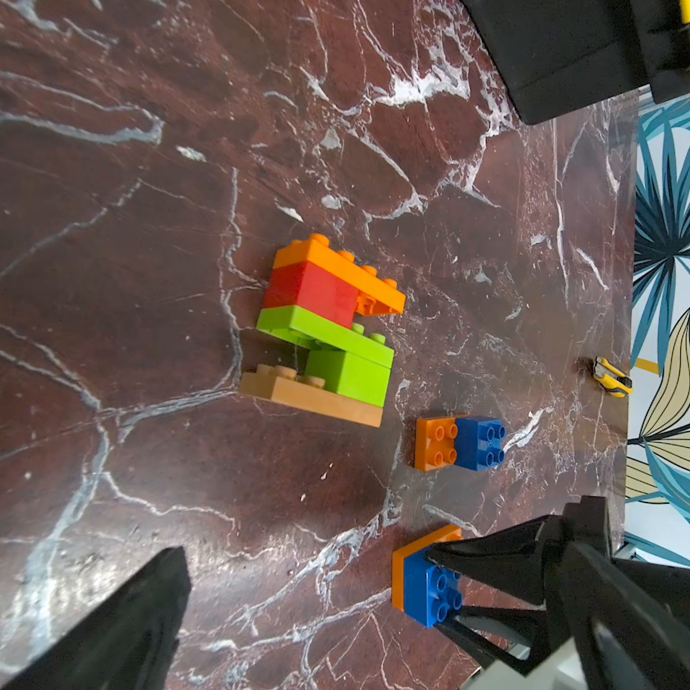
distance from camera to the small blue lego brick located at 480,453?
0.267 metres
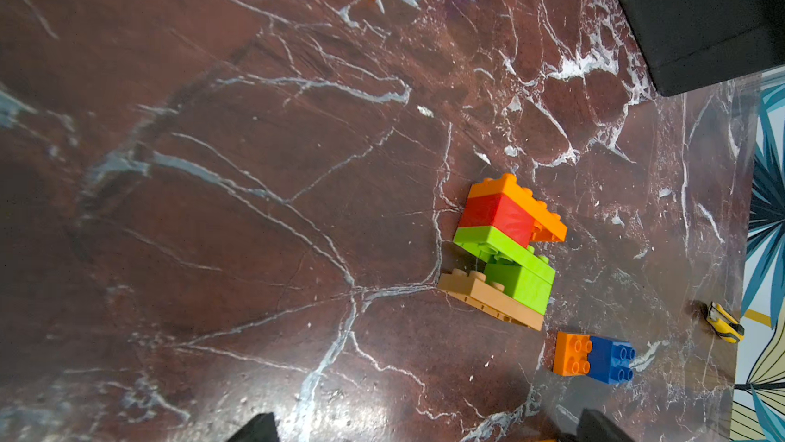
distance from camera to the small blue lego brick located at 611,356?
0.250 metres
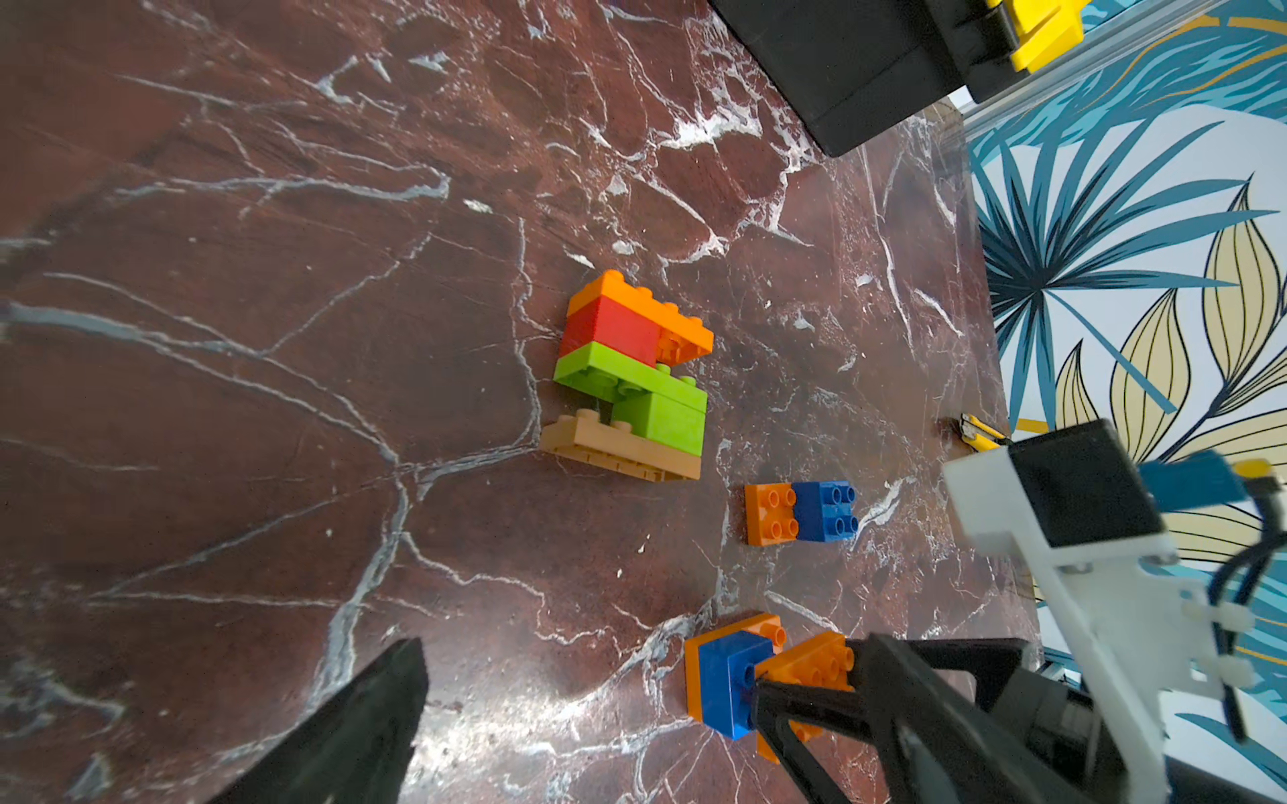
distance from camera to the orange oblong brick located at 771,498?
0.257 metres
